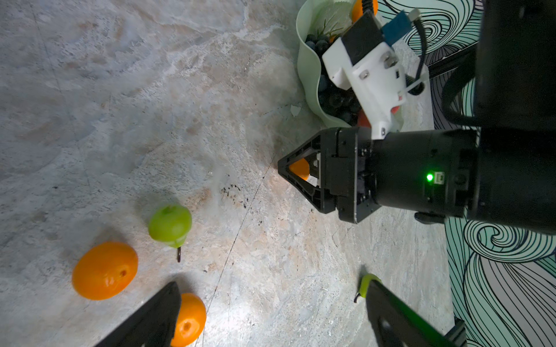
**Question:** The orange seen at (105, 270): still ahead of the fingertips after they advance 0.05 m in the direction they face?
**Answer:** No

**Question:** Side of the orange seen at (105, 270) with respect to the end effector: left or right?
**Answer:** That's left.

